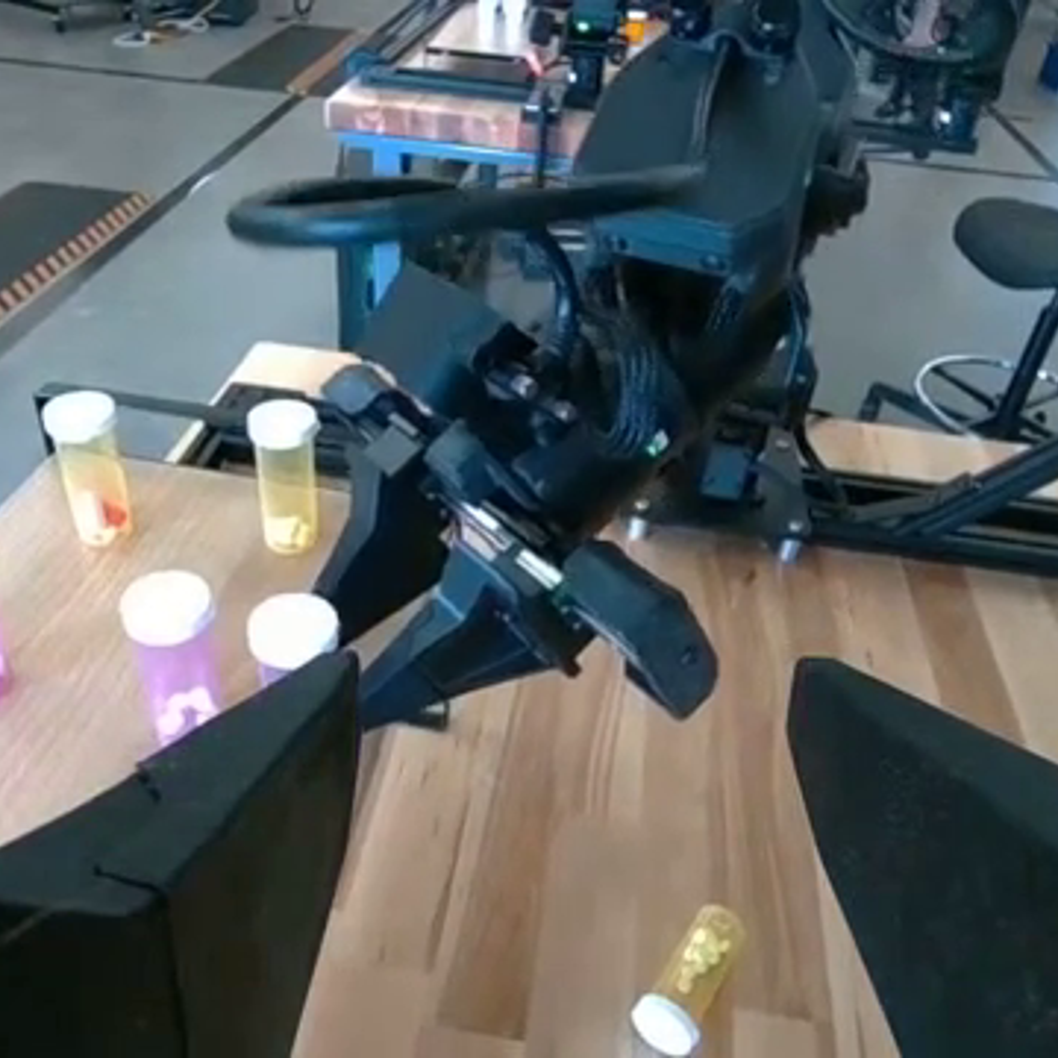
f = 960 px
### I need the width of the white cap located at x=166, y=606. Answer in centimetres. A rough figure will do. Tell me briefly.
Close to 3 centimeters.

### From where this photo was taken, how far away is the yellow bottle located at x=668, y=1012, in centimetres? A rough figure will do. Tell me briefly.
I'd say 39 centimeters.

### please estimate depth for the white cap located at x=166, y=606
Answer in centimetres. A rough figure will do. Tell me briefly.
Around 29 centimeters.

